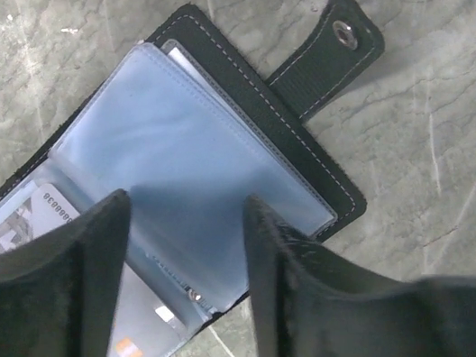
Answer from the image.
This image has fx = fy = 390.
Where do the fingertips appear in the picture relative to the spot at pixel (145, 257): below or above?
above
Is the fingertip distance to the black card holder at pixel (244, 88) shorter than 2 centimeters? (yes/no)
no
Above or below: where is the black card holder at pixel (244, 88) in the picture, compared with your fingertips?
above
